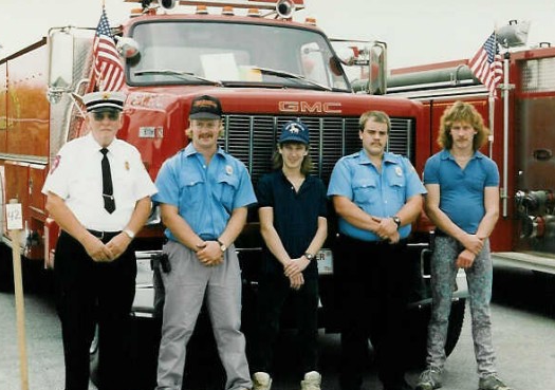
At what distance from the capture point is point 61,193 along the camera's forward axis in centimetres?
559

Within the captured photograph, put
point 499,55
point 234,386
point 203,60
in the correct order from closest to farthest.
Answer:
point 234,386 → point 203,60 → point 499,55

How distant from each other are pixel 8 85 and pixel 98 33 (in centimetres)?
309

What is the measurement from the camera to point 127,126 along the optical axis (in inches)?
264

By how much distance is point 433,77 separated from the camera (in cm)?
1168

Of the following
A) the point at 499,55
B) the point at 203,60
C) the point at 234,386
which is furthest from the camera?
the point at 499,55

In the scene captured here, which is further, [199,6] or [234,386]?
[199,6]

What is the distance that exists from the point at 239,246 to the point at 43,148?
2.36 meters

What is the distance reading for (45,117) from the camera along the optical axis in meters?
8.06

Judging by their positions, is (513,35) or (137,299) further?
(513,35)

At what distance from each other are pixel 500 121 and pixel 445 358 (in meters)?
3.69

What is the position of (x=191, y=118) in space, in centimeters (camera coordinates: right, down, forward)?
(-51, -45, 593)

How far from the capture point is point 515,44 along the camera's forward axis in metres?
10.1

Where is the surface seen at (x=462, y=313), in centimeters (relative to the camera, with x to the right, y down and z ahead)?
(133, 85, 727)

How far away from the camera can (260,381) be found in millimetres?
6060

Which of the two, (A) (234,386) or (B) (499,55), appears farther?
(B) (499,55)

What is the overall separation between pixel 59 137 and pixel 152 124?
1.54 metres

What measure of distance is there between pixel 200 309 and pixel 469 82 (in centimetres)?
577

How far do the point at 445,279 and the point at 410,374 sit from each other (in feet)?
3.30

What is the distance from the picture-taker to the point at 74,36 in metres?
7.27

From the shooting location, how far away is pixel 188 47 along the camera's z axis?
7.36 m

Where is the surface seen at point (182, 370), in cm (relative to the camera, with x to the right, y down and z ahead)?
(-56, 104, 594)

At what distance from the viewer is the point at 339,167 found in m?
6.27
